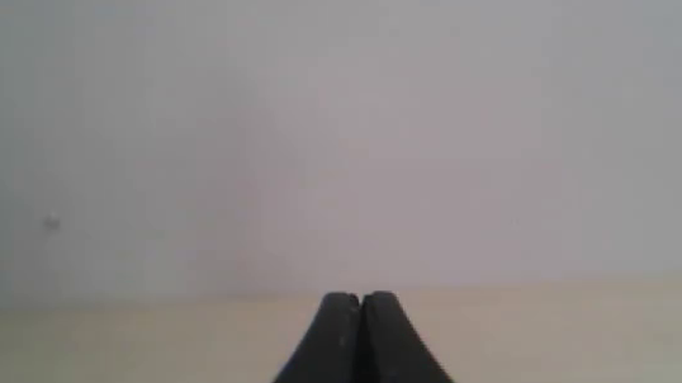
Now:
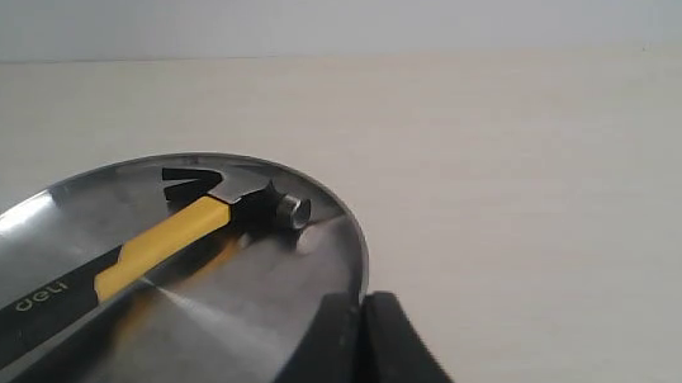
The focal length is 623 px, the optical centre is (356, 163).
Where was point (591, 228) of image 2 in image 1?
out of view
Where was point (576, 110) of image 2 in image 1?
[676, 354]
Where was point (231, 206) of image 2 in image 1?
out of view
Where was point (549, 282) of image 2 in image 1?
out of view
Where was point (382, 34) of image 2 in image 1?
[475, 272]
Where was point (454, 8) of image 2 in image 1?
[541, 246]
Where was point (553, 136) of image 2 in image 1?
out of view
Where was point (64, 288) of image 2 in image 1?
out of view
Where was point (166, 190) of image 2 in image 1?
out of view
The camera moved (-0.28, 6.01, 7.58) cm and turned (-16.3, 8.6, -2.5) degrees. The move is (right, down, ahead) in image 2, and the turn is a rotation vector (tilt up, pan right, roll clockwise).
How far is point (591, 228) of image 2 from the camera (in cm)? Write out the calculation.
Same point in image 1: out of view, so can't triangulate
Depth ≈ 43.4 cm
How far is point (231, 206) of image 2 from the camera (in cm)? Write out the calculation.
Same point in image 1: out of view, so can't triangulate
Depth ≈ 43.3 cm
